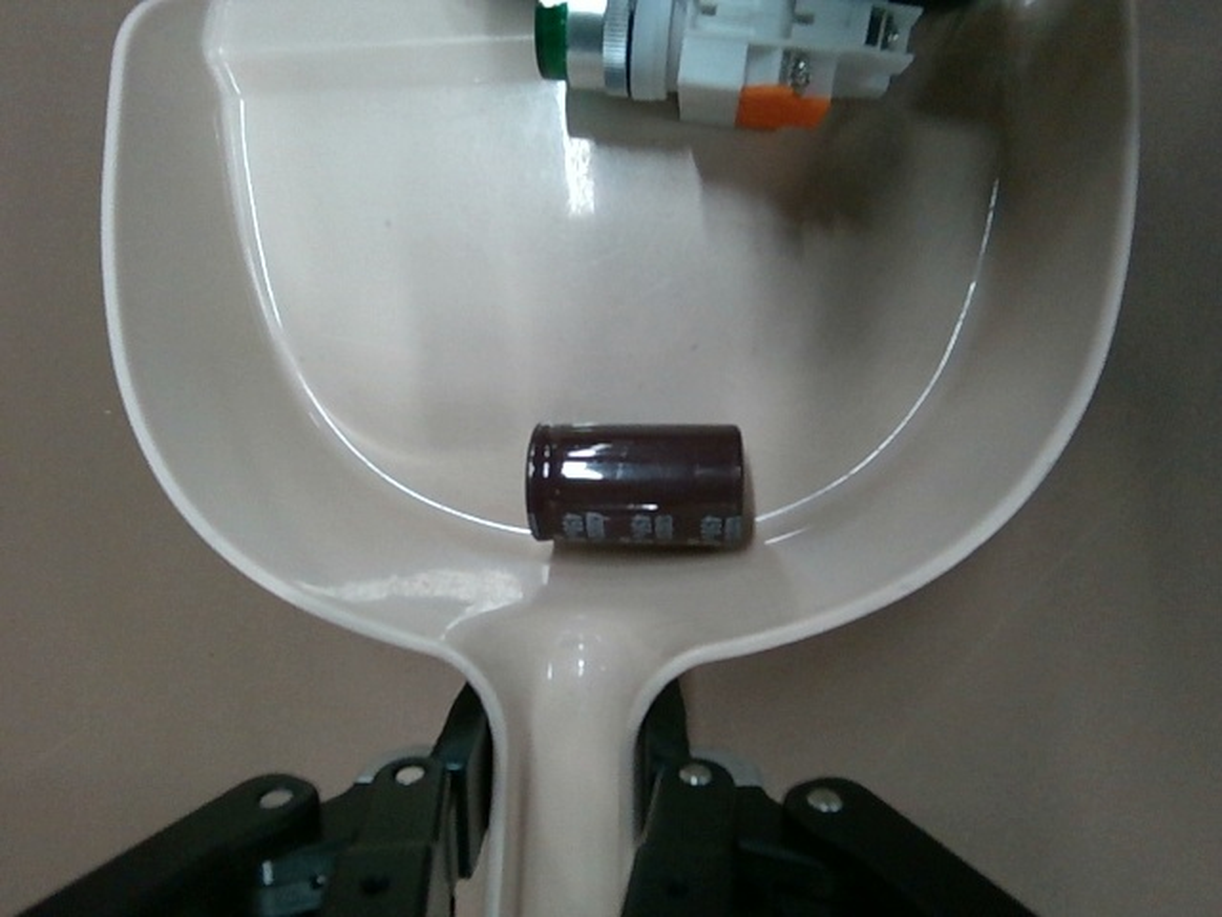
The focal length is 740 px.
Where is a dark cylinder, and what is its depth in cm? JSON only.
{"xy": [604, 486], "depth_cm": 18.0}
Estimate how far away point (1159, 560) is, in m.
0.188
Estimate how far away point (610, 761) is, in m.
0.136
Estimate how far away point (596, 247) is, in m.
0.188
